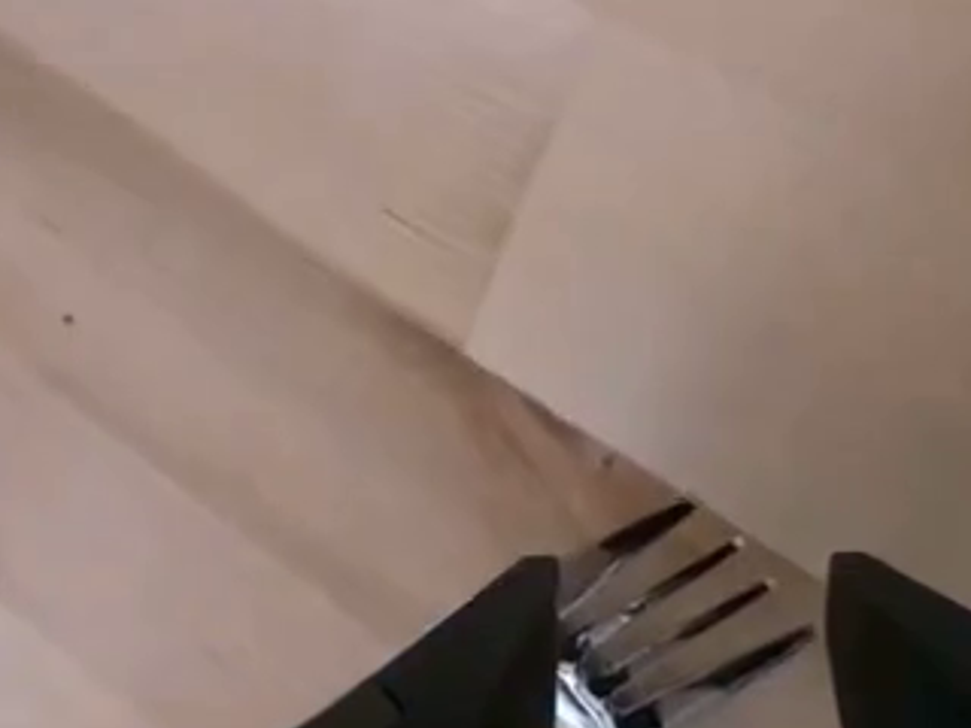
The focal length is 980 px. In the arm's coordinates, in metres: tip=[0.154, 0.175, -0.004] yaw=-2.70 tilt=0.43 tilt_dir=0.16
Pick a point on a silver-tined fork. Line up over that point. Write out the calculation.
Silver-tined fork: at (623, 708)
Going straight down, the gripper lands at: (730, 559)
Error right in the image ≈ -0.014 m
Error up in the image ≈ -0.022 m
Image right, in the arm's axes = (cos(yaw), sin(yaw)) = (cos(-2.70), sin(-2.70)) = (-0.904, -0.427)
Image up, in the arm's axes = (-sin(yaw), cos(yaw)) = (0.427, -0.904)
Move = error right × image right + error up × image up = -0.014 × (-0.904, -0.427) + (-0.022) × (0.427, -0.904) = (0.003, 0.026) m
Target = tip + move = (0.154, 0.175) + (0.003, 0.026) = (0.157, 0.201) m
Distance to move = √(0.003² + 0.026²) = 0.026 m
Lined up already (within 0.02 m)? 0.026 ≥ 0.02, so no
